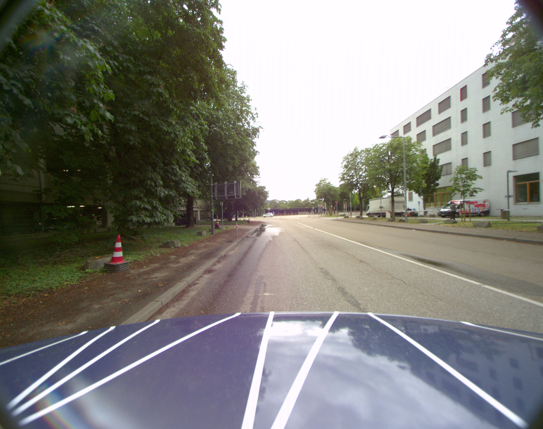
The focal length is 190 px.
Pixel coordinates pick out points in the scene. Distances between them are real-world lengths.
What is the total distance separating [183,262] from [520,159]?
36.9 meters

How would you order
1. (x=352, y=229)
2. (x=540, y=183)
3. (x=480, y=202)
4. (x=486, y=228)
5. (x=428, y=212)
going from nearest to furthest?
(x=486, y=228) < (x=352, y=229) < (x=540, y=183) < (x=480, y=202) < (x=428, y=212)

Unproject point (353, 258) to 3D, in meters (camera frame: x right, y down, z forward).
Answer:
(2.92, 1.50, 6.89)

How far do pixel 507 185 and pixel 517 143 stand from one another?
16.3 feet

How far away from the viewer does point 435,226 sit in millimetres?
14836

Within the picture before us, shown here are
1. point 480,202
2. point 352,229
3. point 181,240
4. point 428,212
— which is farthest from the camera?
point 428,212

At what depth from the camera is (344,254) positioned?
748cm

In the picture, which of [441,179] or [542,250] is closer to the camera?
[542,250]

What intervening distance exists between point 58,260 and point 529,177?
4245cm

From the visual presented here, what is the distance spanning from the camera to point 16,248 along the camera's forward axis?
25.2ft

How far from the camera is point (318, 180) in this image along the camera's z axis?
175 ft

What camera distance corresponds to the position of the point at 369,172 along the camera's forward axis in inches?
962

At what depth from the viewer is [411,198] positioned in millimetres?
40142

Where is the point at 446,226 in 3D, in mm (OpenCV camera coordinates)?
(12807, 717, 14072)

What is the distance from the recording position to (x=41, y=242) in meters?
9.22

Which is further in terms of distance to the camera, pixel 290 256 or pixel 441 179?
pixel 441 179

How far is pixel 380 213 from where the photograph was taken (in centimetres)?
3451

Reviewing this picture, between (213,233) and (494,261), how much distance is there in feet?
45.2

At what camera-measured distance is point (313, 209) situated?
71854 mm

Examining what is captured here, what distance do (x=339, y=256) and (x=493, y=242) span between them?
7.67 m

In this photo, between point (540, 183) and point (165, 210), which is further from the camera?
point (540, 183)

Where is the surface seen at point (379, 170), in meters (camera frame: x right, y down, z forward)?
(11.55, -4.98, 20.53)

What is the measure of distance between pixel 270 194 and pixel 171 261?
2767 centimetres
